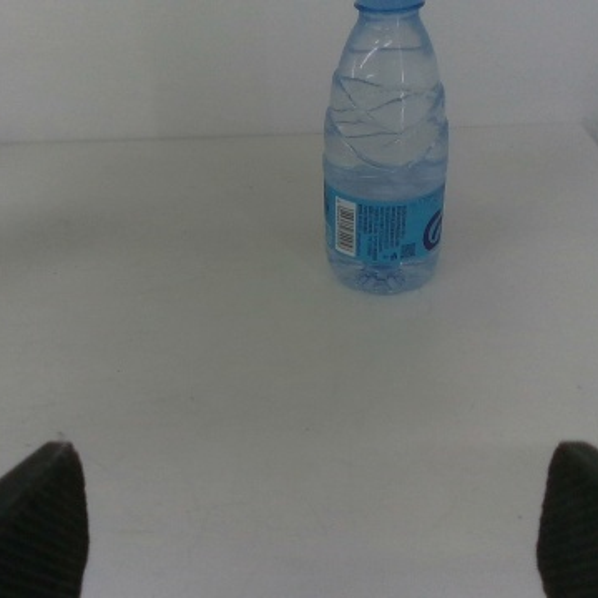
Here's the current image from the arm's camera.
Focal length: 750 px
Prompt: I'd like to know the vertical offset, gripper frame, from my fingers' line to the bottle located at x=386, y=122.
Response: Approximately 1.0 in up.

Prompt: How far does the hand need to go straight ahead to be even with the bottle located at x=386, y=122?
Response: Still 10.6 in.

Prompt: Give me the side offset to the bottle located at x=386, y=122, measured from the fingertips.
Response: My estimate is 1.8 in right.

